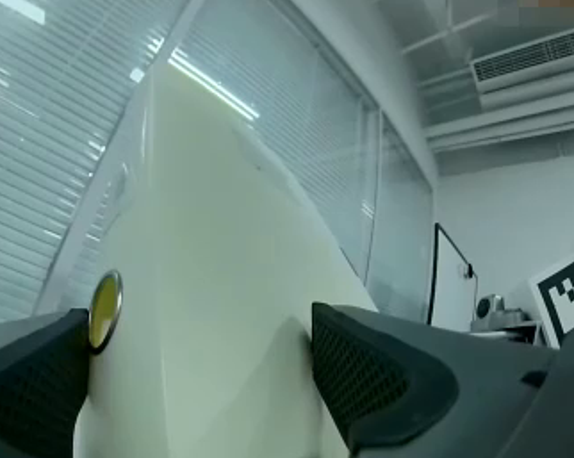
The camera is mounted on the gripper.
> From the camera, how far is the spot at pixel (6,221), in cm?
29.4 cm.
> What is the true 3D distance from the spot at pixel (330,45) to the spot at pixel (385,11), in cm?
132.3 cm.
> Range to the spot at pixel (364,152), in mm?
1307 mm.
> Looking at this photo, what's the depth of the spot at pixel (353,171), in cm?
121.3 cm.
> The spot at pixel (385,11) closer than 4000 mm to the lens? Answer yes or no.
Yes.
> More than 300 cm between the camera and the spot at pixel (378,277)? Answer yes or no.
No.
